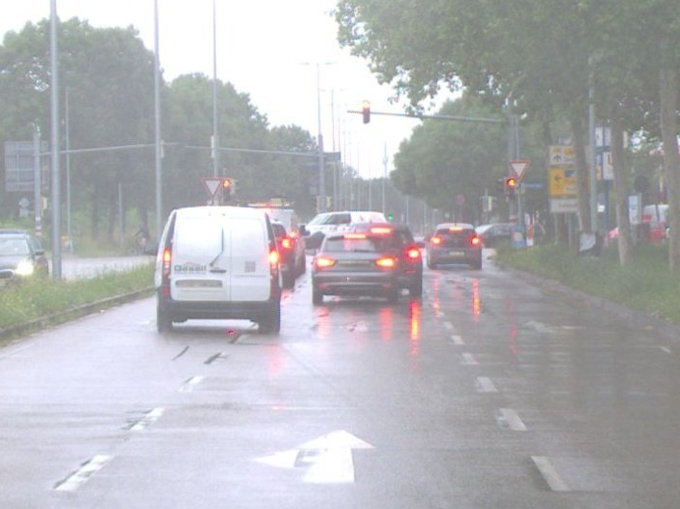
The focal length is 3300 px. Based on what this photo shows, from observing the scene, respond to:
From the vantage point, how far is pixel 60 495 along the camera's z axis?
1876 centimetres

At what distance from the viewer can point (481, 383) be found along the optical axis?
106 feet

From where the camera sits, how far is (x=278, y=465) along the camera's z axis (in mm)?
20981

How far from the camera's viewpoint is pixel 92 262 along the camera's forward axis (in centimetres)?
6005

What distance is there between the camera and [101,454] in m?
22.2

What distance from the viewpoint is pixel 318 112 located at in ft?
107

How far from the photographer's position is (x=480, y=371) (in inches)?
1271

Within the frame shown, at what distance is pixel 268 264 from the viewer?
1817 inches
